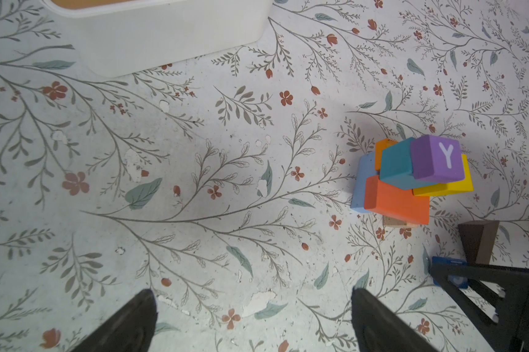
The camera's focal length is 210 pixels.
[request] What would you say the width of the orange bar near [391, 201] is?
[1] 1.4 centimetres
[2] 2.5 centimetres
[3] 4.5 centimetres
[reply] 2
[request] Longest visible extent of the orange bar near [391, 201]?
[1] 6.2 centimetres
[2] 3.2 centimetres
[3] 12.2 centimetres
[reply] 1
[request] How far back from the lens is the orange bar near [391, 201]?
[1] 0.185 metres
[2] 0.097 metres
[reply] 1
